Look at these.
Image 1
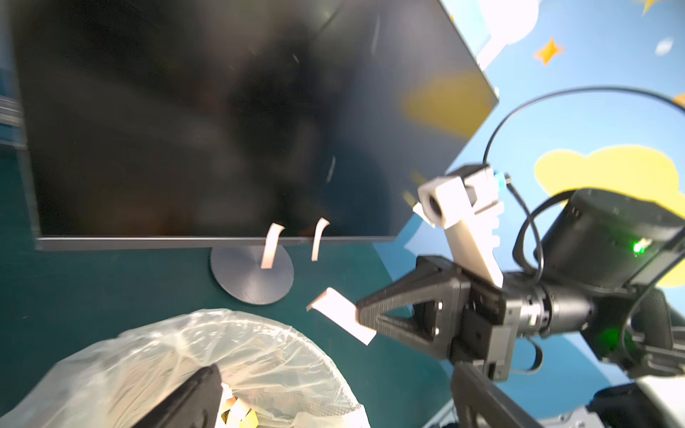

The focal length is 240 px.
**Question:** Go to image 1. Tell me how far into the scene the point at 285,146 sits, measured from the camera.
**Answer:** about 28.5 cm

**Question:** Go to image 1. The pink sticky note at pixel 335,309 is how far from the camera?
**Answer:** about 18.8 cm

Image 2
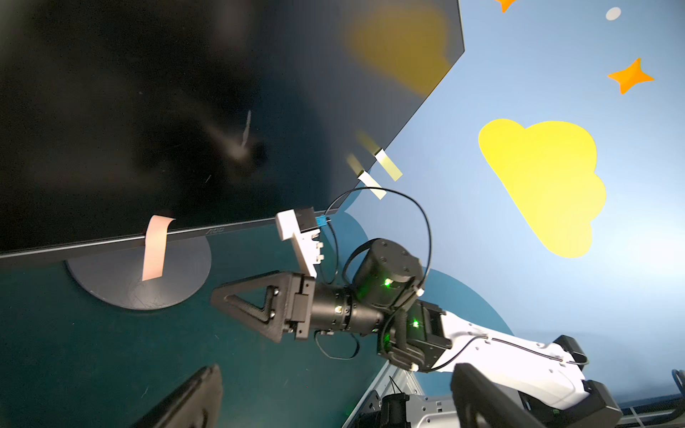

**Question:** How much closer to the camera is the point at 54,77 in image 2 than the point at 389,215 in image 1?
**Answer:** 42.4 cm

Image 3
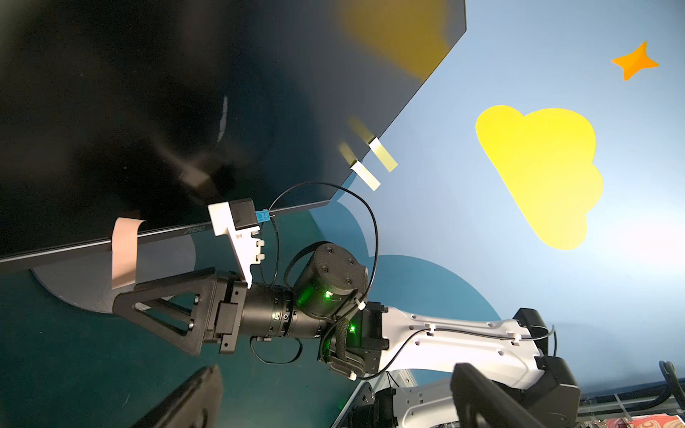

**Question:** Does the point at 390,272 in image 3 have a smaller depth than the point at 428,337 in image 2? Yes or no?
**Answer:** no

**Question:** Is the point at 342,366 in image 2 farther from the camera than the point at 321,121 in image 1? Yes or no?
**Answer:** yes

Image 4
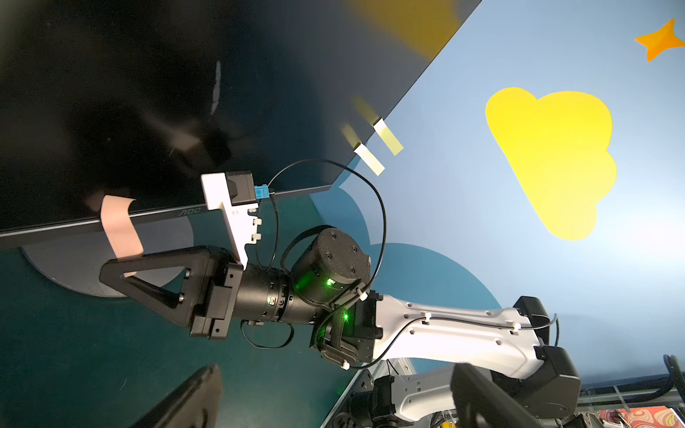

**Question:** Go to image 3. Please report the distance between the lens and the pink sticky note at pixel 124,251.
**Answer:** about 21.2 cm

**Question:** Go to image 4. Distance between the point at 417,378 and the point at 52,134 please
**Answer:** about 55.2 cm

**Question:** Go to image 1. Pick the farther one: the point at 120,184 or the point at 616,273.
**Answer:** the point at 120,184

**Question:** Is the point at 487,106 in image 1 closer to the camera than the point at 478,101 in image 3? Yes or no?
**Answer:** yes

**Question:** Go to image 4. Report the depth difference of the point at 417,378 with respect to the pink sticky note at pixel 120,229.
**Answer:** about 26.3 cm

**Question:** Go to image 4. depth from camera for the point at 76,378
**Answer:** about 28.0 cm

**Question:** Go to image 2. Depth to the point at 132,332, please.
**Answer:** about 34.5 cm

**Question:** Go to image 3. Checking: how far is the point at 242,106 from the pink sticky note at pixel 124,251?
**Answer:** about 15.8 cm

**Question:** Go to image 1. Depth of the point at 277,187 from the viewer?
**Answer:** about 32.2 cm

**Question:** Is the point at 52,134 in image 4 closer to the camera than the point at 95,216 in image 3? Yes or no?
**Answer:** yes

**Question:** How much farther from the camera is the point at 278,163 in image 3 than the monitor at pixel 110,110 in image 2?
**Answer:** 14.4 cm

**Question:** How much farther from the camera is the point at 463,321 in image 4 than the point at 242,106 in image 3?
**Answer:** 10.2 cm

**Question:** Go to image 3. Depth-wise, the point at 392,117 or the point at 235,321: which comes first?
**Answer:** the point at 235,321

